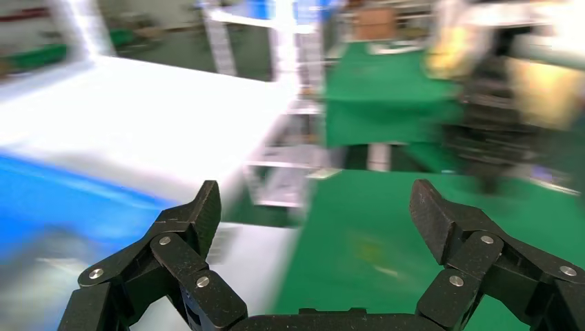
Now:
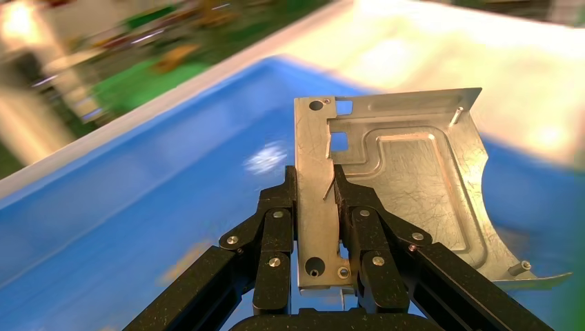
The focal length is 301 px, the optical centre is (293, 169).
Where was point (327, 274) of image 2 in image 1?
out of view
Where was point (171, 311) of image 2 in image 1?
on the gripper
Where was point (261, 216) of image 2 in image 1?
on the gripper
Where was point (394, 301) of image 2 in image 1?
on the gripper
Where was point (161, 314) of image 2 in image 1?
on the gripper
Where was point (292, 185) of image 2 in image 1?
on the gripper
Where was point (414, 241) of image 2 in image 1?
on the gripper
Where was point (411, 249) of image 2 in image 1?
on the gripper
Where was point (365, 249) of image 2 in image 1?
on the gripper
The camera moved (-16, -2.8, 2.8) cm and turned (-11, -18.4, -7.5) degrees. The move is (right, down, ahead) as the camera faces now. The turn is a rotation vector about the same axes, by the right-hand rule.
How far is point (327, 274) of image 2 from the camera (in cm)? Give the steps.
Match in image 1: out of view, so can't triangulate
Depth by eye ≈ 13.6 cm
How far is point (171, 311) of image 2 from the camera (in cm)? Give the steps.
Match in image 1: it moves with the camera, so can't triangulate
Depth by eye ≈ 8.0 cm
